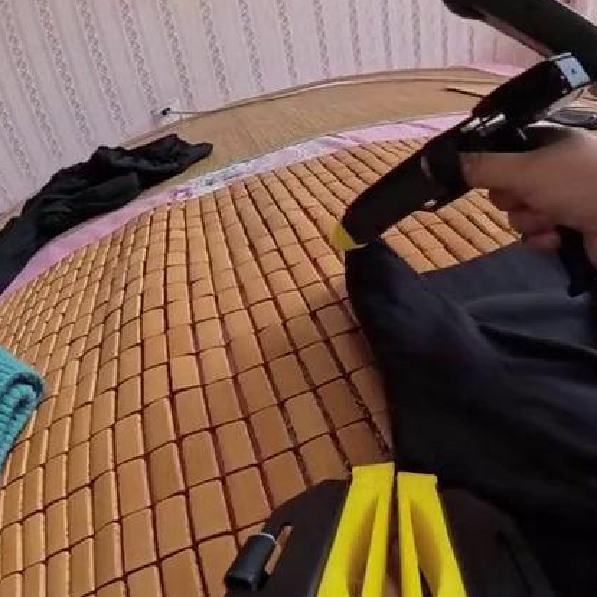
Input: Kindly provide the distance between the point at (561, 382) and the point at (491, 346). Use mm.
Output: 54 mm
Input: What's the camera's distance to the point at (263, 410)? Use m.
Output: 0.264 m or so.
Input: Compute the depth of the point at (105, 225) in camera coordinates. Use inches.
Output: Estimated at 27.8 in.
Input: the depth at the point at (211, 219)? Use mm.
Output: It's roughly 569 mm from the lens.
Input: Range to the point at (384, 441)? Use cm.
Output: It's roughly 22.3 cm from the lens.
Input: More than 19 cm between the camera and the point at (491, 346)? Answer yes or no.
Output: yes
